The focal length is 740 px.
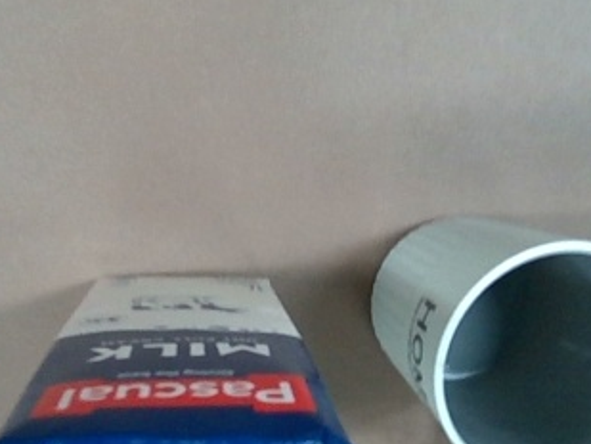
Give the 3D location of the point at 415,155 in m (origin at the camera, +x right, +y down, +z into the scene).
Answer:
(0.051, -0.028, 0.326)

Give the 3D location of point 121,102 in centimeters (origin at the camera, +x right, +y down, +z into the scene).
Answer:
(-7.2, -4.9, 30.6)

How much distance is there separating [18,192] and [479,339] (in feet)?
0.693

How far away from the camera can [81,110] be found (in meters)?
0.304

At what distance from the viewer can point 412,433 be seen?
13.44 inches

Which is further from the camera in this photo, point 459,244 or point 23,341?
point 23,341

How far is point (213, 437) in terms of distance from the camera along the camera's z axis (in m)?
0.135

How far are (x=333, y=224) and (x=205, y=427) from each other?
0.192m

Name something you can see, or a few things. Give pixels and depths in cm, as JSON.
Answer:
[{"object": "dark-blue milk", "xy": [165, 425], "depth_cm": 13.9}]

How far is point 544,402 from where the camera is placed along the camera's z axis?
11.74 inches

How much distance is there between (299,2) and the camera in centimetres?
31.1

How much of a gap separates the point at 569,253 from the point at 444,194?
73 millimetres

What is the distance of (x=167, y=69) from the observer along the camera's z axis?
307 millimetres

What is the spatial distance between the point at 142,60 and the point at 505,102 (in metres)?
0.154

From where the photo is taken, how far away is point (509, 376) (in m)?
0.328

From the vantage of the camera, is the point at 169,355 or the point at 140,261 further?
the point at 140,261

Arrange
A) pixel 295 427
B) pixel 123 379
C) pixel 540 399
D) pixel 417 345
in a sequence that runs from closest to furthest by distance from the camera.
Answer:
pixel 295 427
pixel 123 379
pixel 417 345
pixel 540 399

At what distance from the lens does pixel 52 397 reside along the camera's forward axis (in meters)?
0.153
